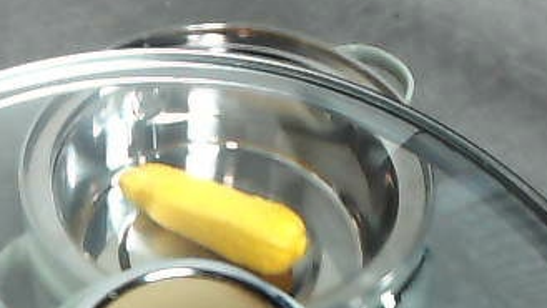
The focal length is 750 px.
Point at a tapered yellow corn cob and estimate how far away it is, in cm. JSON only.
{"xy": [251, 230], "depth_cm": 45.1}
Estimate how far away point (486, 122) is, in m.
0.651
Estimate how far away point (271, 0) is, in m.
0.771
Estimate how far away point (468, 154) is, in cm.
20.8
